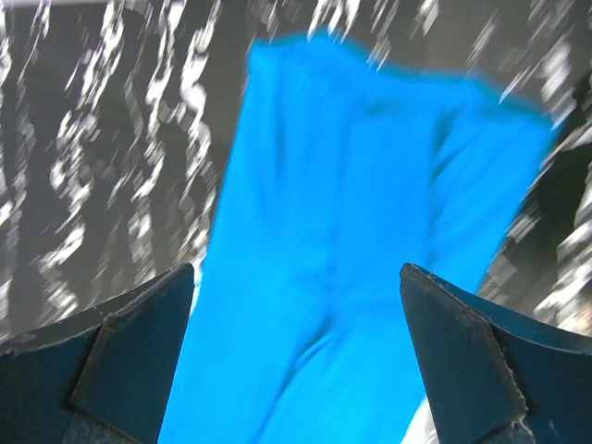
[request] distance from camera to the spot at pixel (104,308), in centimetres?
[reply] approximately 9.8 centimetres
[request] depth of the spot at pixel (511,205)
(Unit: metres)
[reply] approximately 0.275 metres
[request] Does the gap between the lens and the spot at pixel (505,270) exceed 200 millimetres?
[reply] yes
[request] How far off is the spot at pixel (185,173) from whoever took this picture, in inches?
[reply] approximately 14.0 inches
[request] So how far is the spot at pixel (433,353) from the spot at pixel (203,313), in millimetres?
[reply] approximately 268 millimetres
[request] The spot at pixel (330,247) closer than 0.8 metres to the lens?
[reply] yes
